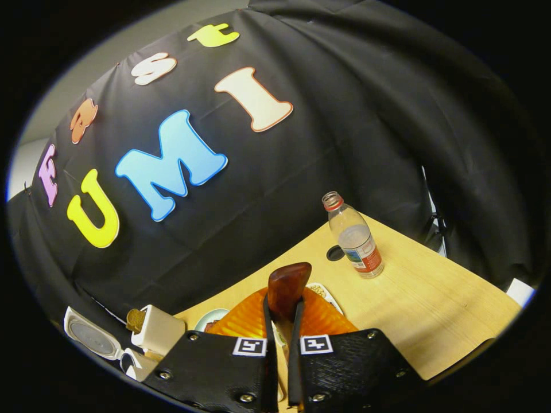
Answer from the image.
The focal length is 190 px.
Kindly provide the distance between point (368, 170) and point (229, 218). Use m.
0.538 m
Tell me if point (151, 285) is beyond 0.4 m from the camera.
yep
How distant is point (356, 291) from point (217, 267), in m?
0.532 m
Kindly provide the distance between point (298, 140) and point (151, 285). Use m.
0.906 m
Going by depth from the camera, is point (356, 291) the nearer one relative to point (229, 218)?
yep
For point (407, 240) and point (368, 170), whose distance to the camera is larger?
point (368, 170)
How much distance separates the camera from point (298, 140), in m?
0.591 m
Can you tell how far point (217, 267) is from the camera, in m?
0.665 m
